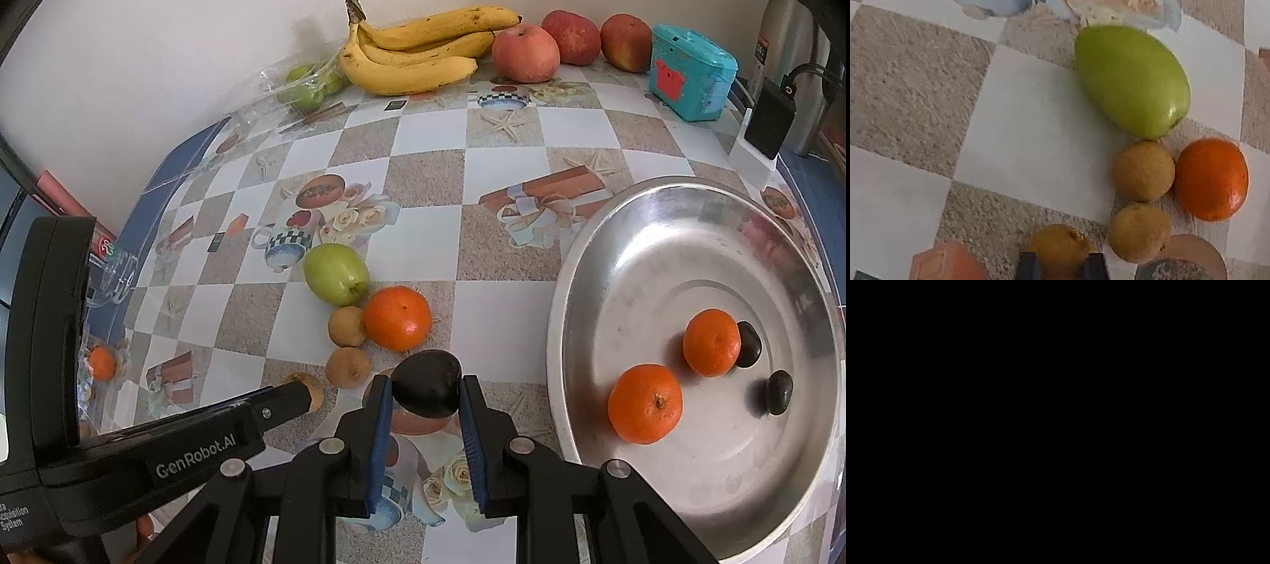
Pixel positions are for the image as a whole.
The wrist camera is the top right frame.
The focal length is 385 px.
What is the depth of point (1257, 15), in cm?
21.2
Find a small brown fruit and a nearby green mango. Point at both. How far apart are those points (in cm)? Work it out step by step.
Small brown fruit: at (1060, 247), depth ≈ 13.0 cm
Nearby green mango: at (1132, 81), depth ≈ 13.8 cm
Difference in the image plane ≈ 6.5 cm
Depth difference = 13.8 - 13.0 = 0.8 cm
Distance = sqrt(difference in the image plane^2 + depth difference^2) = sqrt(6.5^2 + 0.8^2) = 6.5 cm
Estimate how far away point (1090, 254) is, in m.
0.124
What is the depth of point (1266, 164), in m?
0.191
